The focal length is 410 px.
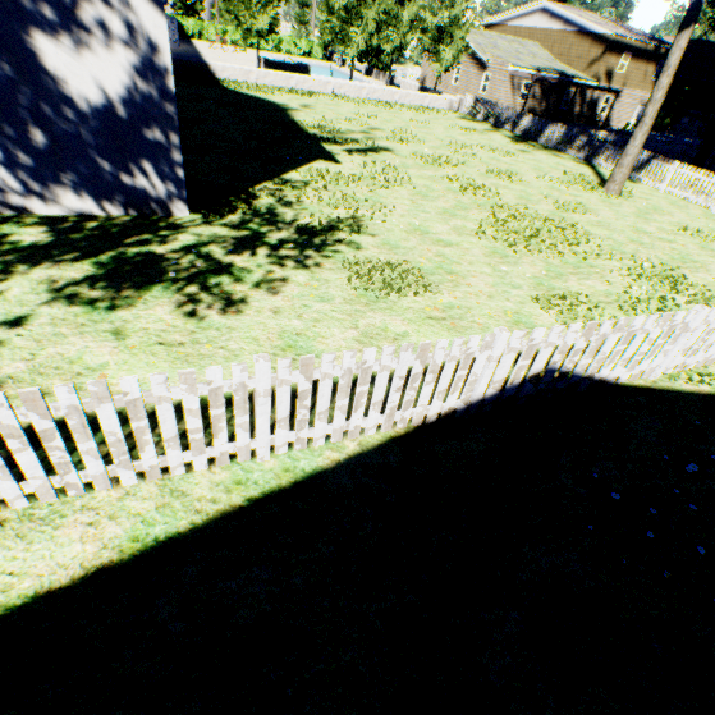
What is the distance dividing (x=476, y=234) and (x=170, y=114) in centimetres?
706

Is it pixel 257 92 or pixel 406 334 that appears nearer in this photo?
pixel 406 334

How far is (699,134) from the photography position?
2086cm

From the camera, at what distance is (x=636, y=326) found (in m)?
5.08

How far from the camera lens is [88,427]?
3.21 m

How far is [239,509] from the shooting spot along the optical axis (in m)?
3.77

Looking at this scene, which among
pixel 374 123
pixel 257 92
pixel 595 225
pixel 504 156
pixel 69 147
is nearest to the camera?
pixel 69 147

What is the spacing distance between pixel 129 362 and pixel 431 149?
55.9ft

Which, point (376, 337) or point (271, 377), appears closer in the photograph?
point (271, 377)

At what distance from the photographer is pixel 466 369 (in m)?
4.40

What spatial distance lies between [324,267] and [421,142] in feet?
47.1

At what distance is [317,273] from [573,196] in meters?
12.4

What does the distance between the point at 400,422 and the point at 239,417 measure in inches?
70.6

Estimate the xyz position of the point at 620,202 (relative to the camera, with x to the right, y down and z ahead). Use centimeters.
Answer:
(1015, -597, 1521)

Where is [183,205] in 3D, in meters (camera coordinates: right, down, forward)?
(-3.54, -3.12, 8.42)

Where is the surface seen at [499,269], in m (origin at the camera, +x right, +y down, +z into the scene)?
(3.08, -1.92, 8.70)

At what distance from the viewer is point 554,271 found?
9.02 meters

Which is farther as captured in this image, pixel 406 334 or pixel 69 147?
pixel 69 147

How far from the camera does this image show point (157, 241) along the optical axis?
7.54m

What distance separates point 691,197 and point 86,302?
2203 cm

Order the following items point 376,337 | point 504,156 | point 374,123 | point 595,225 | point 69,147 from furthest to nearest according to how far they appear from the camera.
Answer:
1. point 374,123
2. point 504,156
3. point 595,225
4. point 69,147
5. point 376,337

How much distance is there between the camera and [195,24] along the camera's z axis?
4656cm

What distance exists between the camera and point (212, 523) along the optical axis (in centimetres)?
364
